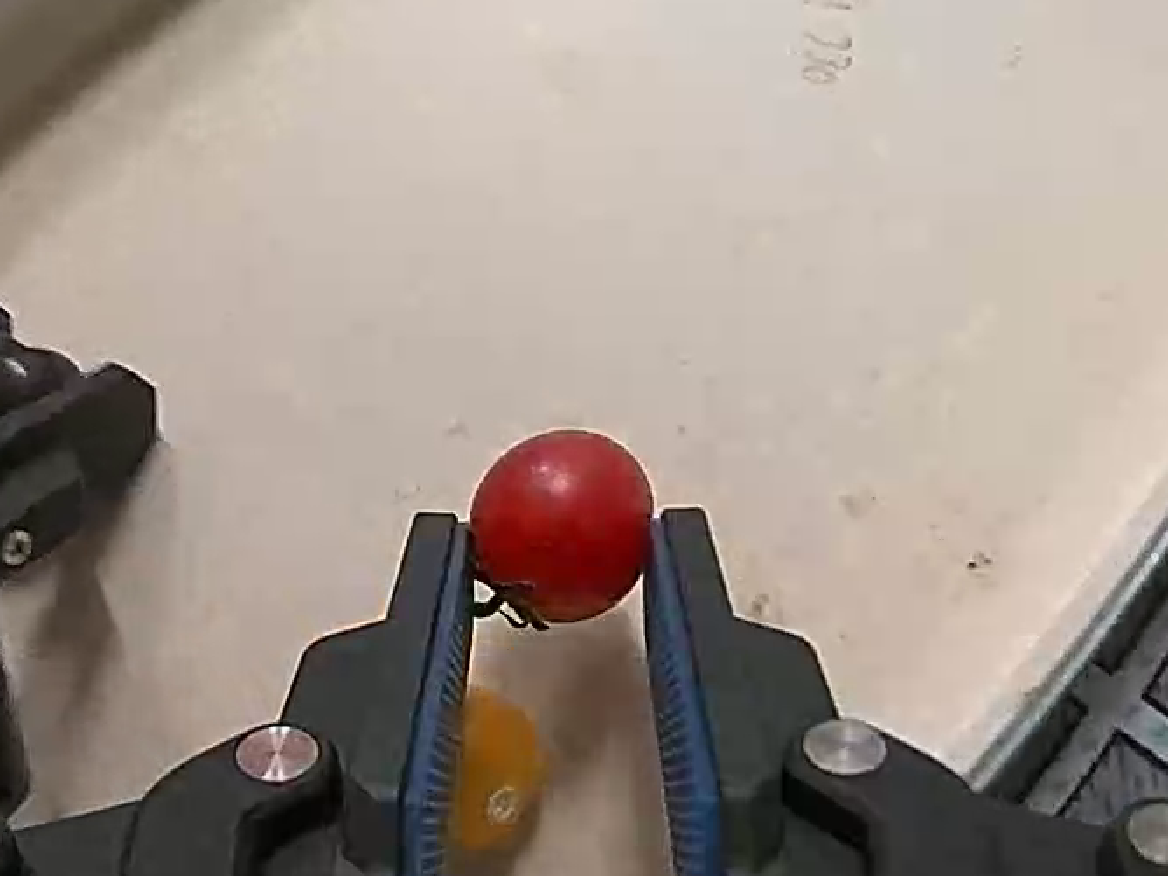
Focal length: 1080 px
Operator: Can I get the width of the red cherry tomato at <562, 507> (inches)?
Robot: 0.8 in.
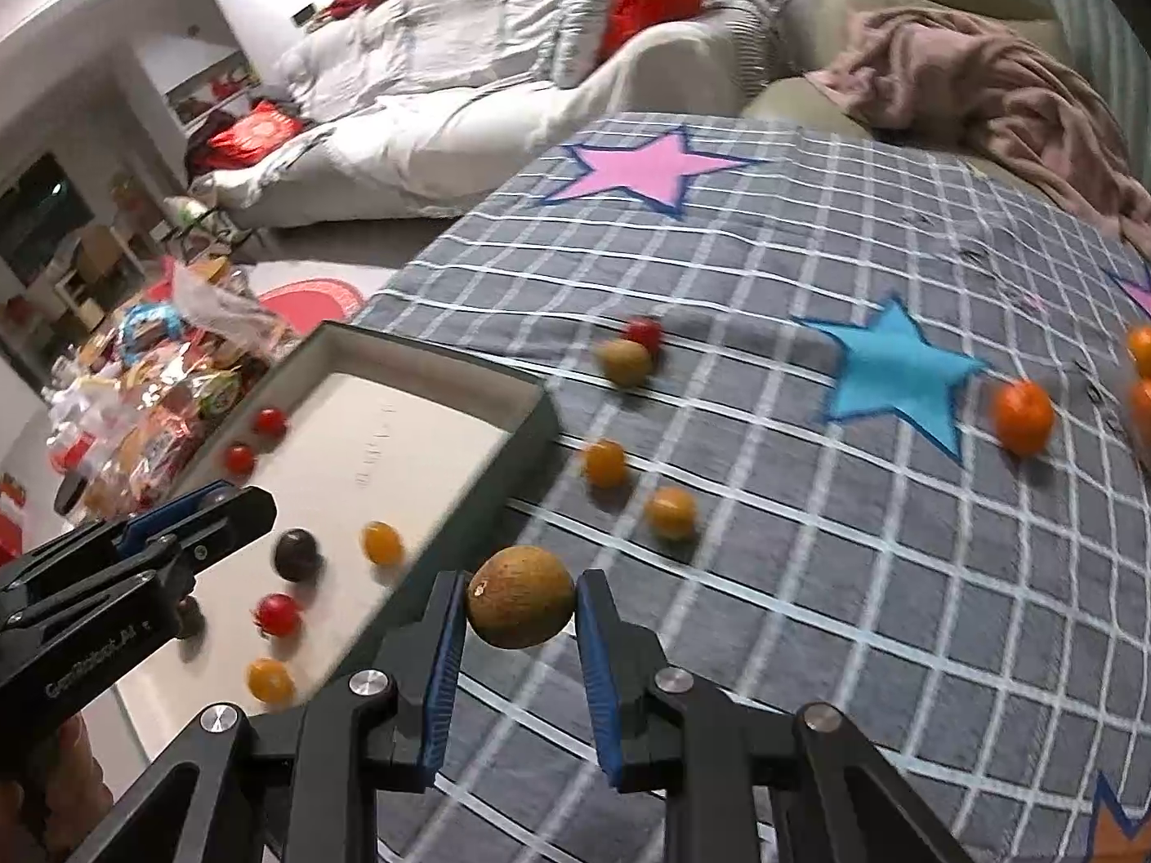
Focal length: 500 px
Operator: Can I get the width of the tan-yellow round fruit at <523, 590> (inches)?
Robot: 0.9 in.
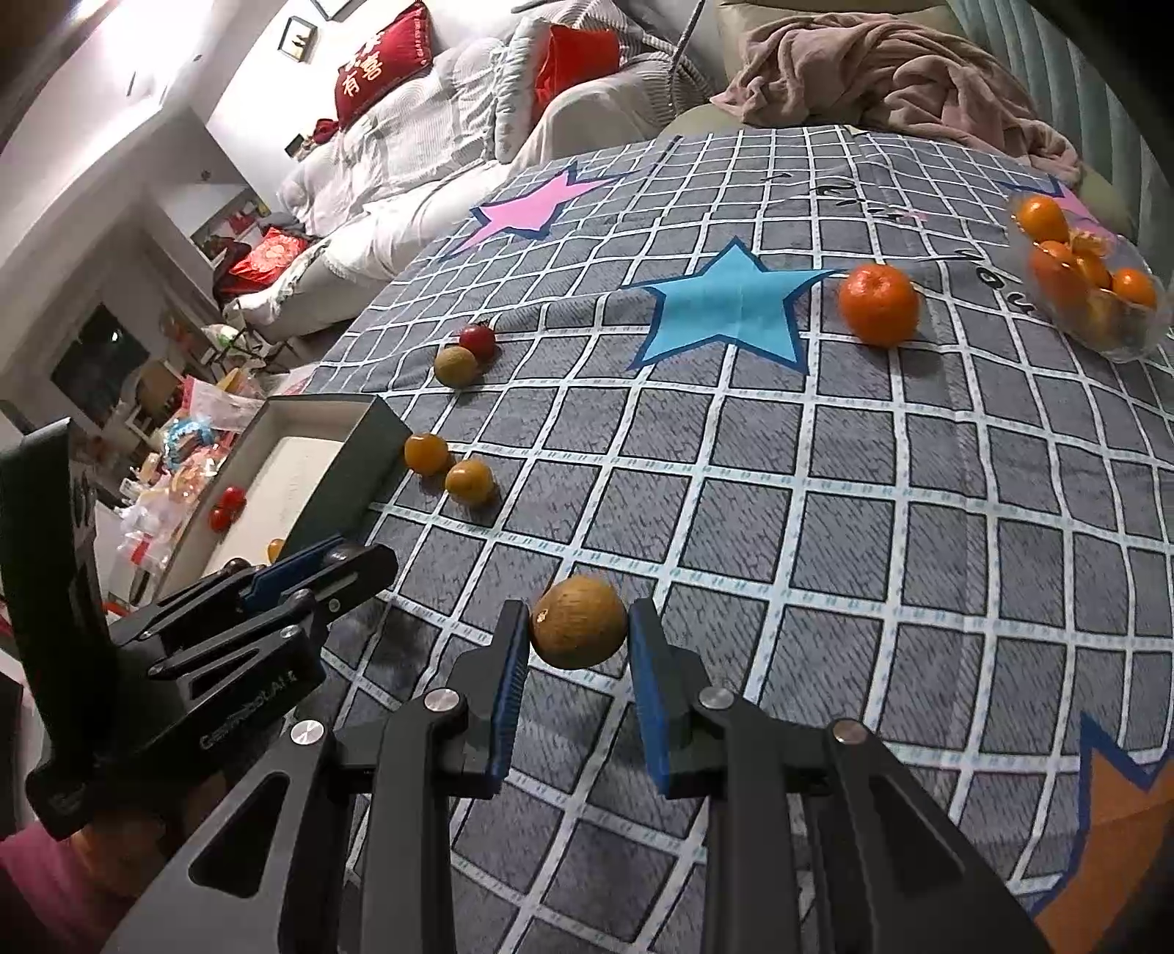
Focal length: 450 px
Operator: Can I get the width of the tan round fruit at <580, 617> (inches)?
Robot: 1.0 in.
